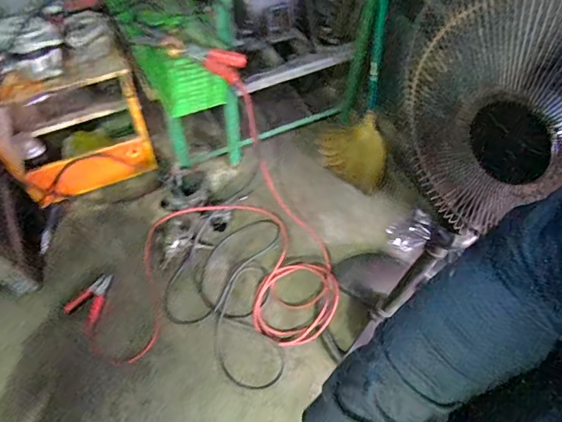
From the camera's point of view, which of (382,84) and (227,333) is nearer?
(227,333)

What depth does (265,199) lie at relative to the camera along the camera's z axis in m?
1.551

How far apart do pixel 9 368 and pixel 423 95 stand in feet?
4.453

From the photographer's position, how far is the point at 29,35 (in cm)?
107.5

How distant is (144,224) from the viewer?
4.895ft

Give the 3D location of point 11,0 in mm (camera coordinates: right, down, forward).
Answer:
(-804, -630, 1281)

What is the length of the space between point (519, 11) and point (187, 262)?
1.182 metres

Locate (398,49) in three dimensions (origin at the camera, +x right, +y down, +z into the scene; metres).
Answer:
(0.420, -0.577, 1.531)

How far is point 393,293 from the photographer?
1345 millimetres

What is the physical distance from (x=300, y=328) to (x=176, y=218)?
0.526m

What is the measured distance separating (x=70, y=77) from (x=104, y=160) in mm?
348

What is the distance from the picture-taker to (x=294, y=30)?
4.513 ft

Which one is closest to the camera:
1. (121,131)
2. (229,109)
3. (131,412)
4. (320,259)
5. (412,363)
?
(412,363)

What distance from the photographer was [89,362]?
127.3cm

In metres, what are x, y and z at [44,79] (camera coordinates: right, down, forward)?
(-0.645, -0.357, 1.167)

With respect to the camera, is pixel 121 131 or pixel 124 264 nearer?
pixel 124 264

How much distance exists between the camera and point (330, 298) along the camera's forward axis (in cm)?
133.6

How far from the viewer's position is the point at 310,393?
1.211m

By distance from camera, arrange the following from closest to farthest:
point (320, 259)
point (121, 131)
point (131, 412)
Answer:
point (131, 412)
point (320, 259)
point (121, 131)

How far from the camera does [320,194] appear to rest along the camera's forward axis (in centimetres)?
164.2

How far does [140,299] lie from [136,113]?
60.0cm

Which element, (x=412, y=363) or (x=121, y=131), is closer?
(x=412, y=363)

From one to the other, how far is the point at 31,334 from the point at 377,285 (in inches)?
42.15
